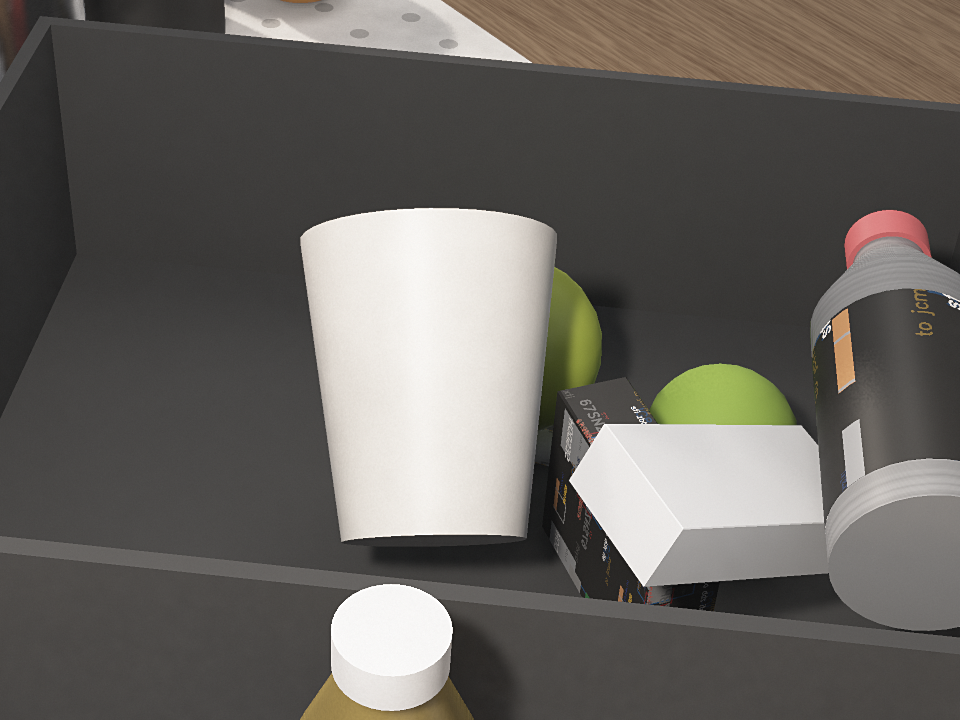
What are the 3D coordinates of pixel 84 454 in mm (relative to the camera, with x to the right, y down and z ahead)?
(-157, 38, 680)

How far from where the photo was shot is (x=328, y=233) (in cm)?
57.6

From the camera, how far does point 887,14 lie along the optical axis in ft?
9.842

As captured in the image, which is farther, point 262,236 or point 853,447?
point 262,236

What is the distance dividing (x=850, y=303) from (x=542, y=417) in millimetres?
137

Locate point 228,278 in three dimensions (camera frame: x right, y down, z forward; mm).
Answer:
(-114, -37, 774)

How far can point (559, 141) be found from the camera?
28.40 inches

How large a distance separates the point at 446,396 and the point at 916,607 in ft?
0.531

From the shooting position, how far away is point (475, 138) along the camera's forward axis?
2.376 ft

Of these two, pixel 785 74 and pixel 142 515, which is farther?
pixel 785 74

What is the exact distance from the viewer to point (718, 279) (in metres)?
0.759

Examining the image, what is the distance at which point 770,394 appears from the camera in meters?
0.648

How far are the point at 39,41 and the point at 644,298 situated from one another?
0.282 metres

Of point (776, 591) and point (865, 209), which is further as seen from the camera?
point (865, 209)

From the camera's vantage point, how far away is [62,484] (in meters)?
0.667

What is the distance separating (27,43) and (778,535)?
0.367 meters

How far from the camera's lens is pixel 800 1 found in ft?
9.904

